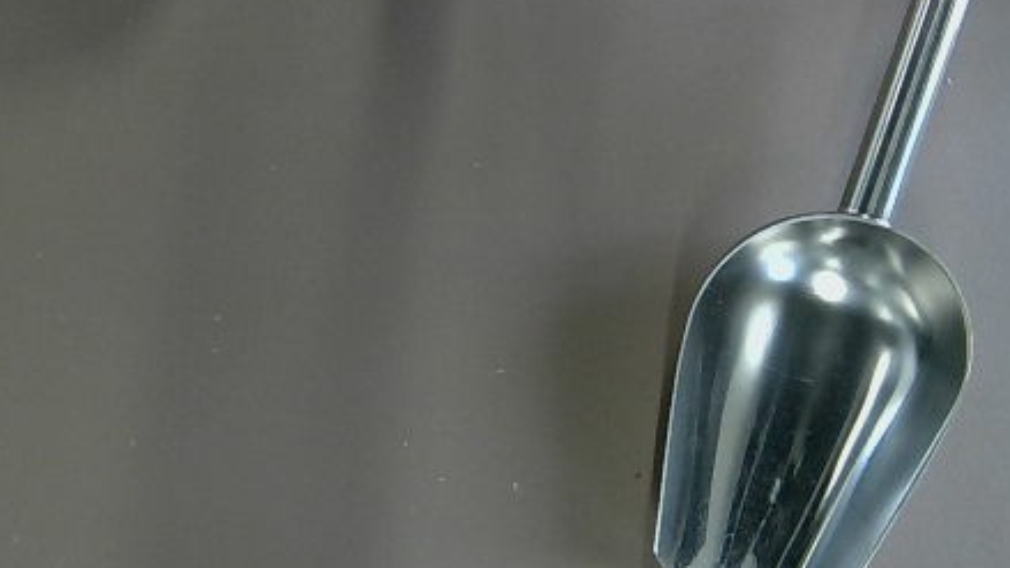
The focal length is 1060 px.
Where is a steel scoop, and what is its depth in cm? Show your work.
Pixel: (827, 346)
Edges: (753, 235), (969, 336)
Size in pixels = sqrt((969 - 753)**2 + (336 - 235)**2) = 238 px
Actual size ~ 8.0 cm
Distance = focal length * actual size / size in pixels = 1060 * 8.0 / 238 = 35.6 cm
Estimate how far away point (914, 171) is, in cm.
40.6
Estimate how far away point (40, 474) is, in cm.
38.6
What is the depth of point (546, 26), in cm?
40.4
